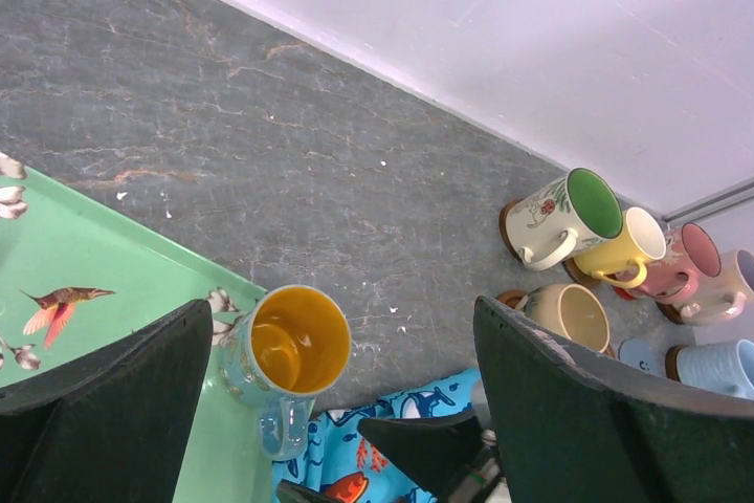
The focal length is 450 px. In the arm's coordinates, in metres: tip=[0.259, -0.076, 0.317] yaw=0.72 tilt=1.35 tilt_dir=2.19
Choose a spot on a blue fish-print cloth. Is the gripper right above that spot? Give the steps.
Blue fish-print cloth: pixel (340, 461)
Going straight down, the gripper lands at: (196, 410)
Offset right in the picture ≈ 0.130 m
Offset up in the picture ≈ -0.041 m
Picture right, in the arm's axes = (cos(yaw), sin(yaw)) = (cos(0.72), sin(0.72)) = (0.752, 0.659)
Picture up, in the arm's axes = (-sin(yaw), cos(yaw)) = (-0.659, 0.752)
Move = offset right × picture right + offset up × picture up = 0.130 × (0.752, 0.659) + (-0.041) × (-0.659, 0.752) = (0.125, 0.055) m
New position = tip + move = (0.259, -0.076) + (0.125, 0.055) = (0.384, -0.021) m
Distance to move = √(0.125² + 0.055²) = 0.137 m
Lined up (within 0.02 m)? 0.137 ≥ 0.02, so no
